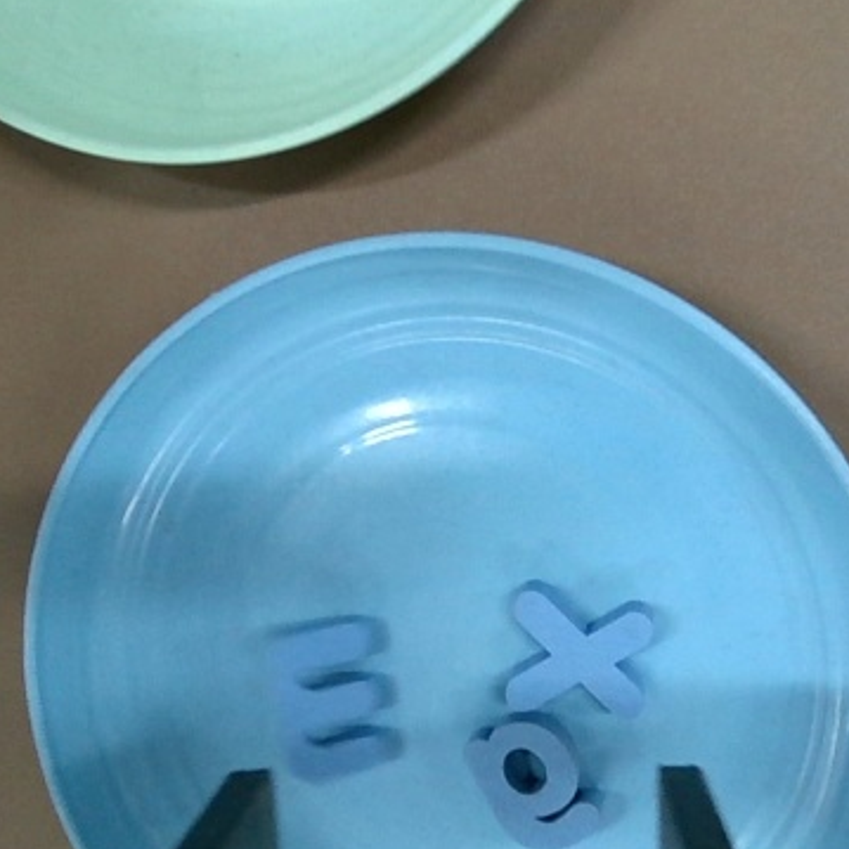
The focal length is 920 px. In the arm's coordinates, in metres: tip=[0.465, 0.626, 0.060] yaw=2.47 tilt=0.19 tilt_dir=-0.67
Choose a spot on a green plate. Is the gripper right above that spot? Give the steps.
Green plate: at (131, 27)
Spot straight below the gripper: (517, 704)
Gap right in the picture ≈ -0.084 m
Gap up in the picture ≈ 0.153 m
Picture right, in the arm's axes = (cos(yaw), sin(yaw)) = (cos(2.47), sin(2.47)) = (-0.783, 0.622)
Picture up, in the arm's axes = (-sin(yaw), cos(yaw)) = (-0.622, -0.783)
Move = gap right × picture right + gap up × picture up = -0.084 × (-0.783, 0.622) + 0.153 × (-0.622, -0.783) = (-0.029, -0.172) m
Goal = tip + move = (0.465, 0.626) + (-0.029, -0.172) = (0.436, 0.454) m
Distance to move = √((-0.029)² + (-0.172)²) = 0.174 m
Lined up (within 0.02 m)? 0.174 ≥ 0.02, so no
